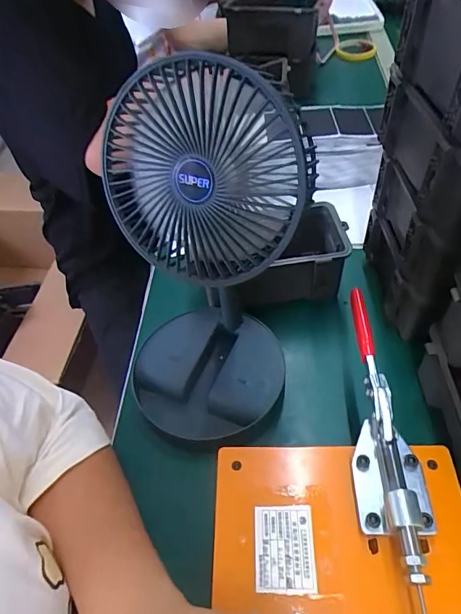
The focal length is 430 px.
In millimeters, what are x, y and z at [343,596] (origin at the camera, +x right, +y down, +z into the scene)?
(74, 188, 280)

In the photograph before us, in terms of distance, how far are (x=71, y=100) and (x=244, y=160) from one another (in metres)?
0.401

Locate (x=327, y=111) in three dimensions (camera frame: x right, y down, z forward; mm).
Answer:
(147, -297, 653)

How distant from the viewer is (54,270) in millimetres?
1221

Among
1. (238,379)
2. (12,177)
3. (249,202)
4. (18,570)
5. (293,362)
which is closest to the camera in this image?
(18,570)

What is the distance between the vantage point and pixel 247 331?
1.573 ft

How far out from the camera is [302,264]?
0.475 m

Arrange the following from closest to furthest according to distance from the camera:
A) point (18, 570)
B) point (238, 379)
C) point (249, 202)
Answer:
point (18, 570)
point (249, 202)
point (238, 379)

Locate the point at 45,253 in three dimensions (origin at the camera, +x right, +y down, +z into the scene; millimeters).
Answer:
(-594, -173, 1387)

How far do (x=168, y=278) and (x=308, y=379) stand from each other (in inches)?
7.52

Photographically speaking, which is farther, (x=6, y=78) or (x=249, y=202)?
(x=6, y=78)

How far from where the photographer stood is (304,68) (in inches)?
31.24

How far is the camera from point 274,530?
308 millimetres

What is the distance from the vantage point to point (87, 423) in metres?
0.376

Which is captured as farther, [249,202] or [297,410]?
[297,410]

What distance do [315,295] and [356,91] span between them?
0.589 metres

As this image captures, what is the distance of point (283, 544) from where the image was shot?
302 mm

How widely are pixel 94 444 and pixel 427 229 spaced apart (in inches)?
13.49

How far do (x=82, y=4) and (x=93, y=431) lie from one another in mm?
609

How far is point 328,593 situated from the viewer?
0.926 ft

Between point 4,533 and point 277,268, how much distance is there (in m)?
0.339

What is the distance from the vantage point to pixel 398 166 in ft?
1.476
